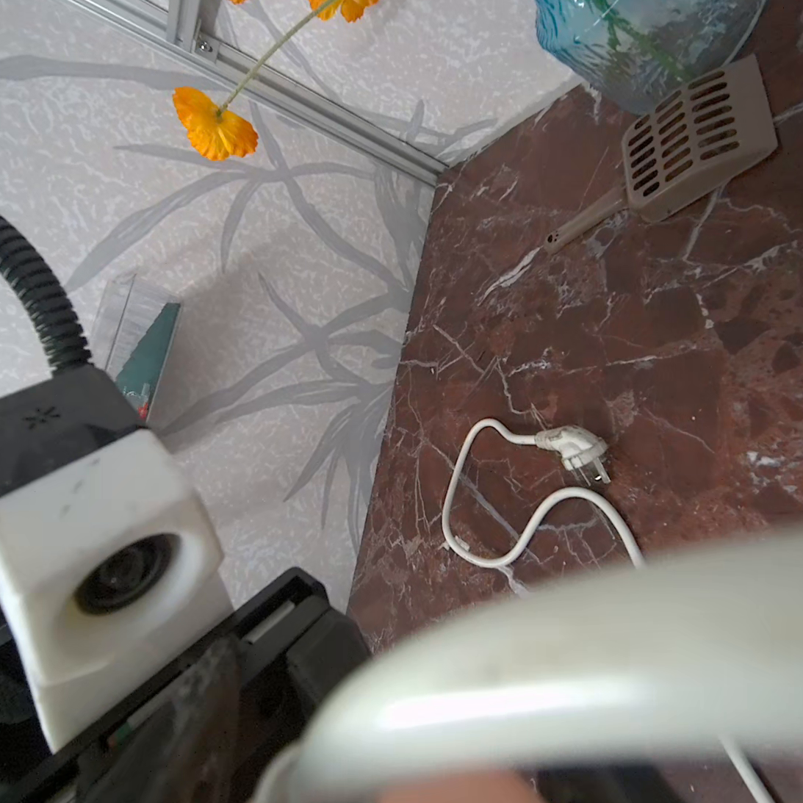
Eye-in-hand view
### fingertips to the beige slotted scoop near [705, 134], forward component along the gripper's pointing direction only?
329 mm in the pointing direction.

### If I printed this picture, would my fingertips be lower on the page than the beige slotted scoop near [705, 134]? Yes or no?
Yes.

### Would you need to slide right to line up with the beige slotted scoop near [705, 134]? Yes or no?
yes

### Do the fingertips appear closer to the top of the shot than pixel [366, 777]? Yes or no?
Yes.

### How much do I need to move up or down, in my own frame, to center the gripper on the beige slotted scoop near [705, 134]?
Shift 75 mm up to line up.

